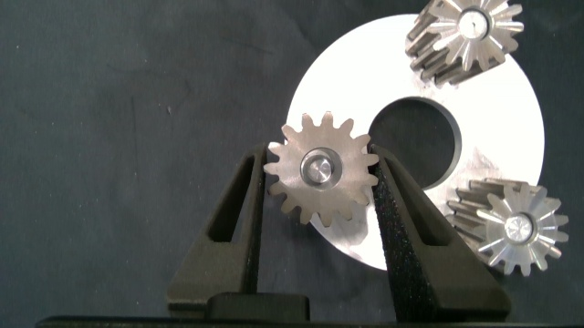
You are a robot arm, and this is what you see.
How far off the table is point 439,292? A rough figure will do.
It's 4 inches up.

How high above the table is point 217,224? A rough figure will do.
Its height is 3 inches.

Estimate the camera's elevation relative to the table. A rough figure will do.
It's 7 inches up.

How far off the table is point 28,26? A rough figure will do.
Its height is 0 inches.

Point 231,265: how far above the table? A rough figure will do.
Its height is 4 inches.

